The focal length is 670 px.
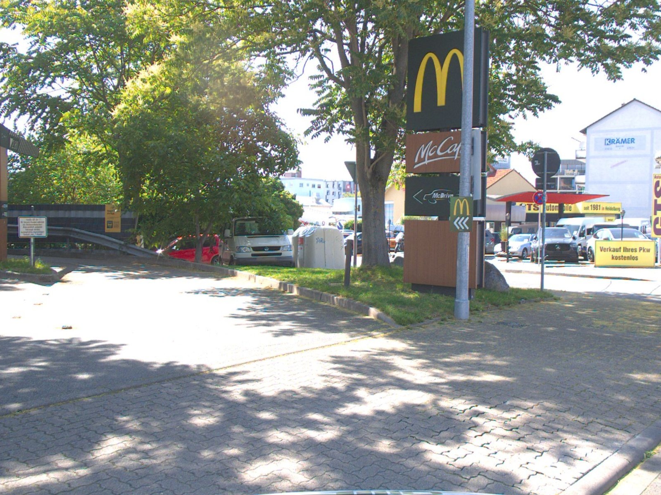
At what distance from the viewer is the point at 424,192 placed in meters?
11.7

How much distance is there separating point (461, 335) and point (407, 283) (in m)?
4.30

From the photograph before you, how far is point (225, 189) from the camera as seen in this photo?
1912 centimetres

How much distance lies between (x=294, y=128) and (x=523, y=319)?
13299 mm

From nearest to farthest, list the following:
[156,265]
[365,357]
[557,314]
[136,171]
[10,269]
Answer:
[365,357], [557,314], [10,269], [156,265], [136,171]

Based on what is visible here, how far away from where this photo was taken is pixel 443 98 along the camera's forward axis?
11427mm

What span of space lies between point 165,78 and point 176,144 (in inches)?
241

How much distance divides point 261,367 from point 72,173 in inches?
925

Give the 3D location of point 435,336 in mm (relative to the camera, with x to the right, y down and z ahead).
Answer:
(1317, 1067, 8360)

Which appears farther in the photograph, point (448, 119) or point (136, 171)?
point (136, 171)

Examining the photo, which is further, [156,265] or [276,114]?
[276,114]

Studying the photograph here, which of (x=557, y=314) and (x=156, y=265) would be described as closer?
(x=557, y=314)

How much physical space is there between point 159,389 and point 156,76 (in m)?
8.05

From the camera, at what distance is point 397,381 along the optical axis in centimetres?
601

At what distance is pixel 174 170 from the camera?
68.2 feet

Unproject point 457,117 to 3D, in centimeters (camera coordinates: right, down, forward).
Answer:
(217, -211, 1127)

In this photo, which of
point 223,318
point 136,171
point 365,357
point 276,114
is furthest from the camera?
point 276,114

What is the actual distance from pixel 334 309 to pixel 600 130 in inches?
2861

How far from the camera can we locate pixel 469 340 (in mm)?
8143

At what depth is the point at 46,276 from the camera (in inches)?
573

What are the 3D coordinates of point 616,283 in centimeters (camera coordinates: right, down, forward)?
(855, 103, 1965)

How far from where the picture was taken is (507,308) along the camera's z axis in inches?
437

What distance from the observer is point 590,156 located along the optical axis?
75.4m
